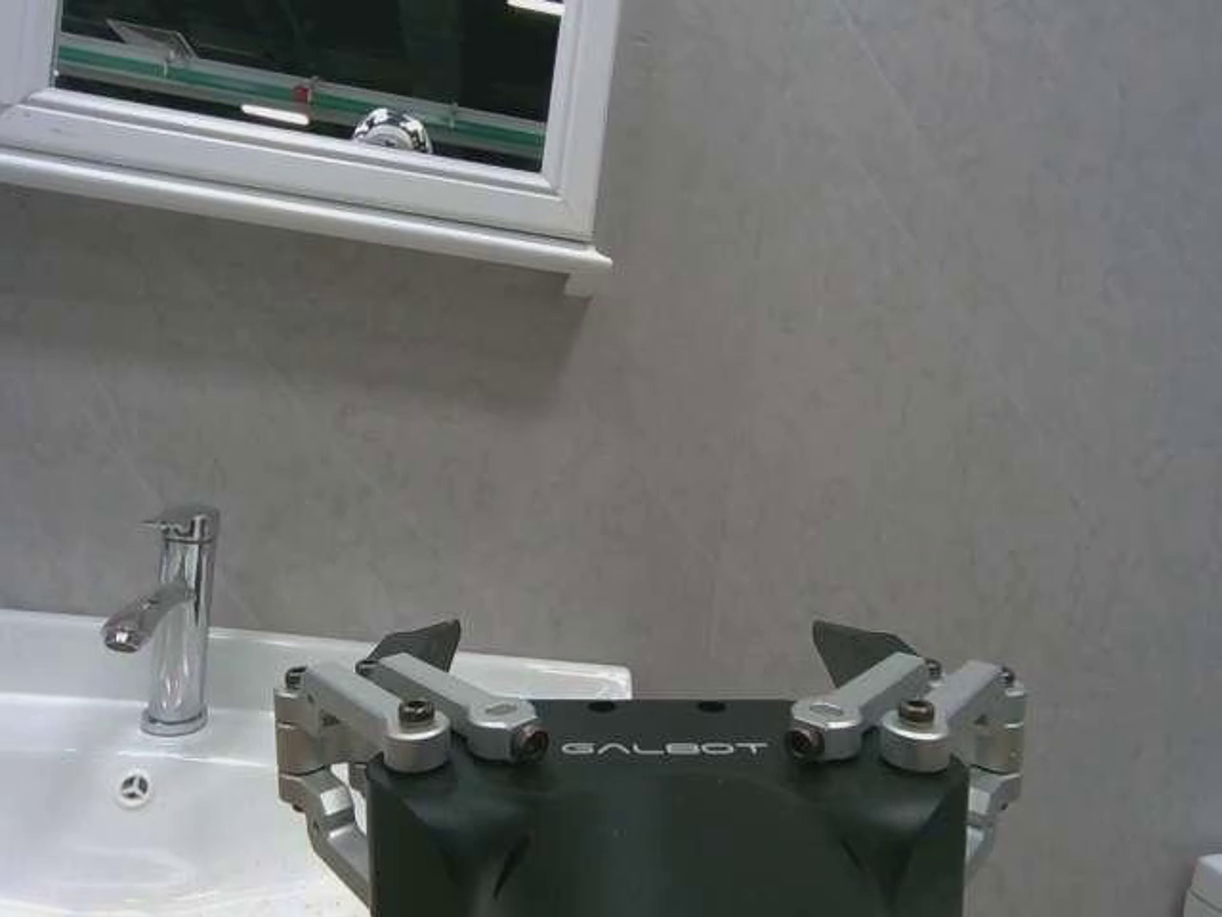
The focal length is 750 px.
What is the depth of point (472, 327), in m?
0.720
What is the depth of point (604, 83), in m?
0.616
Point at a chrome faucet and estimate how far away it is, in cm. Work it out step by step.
Location: (176, 621)
Endpoints: (151, 732), (163, 514)
Span in the image = √((163 − 151)² + (732 − 514)²) = 218 px
True span ≈ 18.8 cm
Distance from the camera = focal length × true span ÷ span in the image = 750 × 18.8 ÷ 218 = 64.7 cm
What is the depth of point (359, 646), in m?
0.711
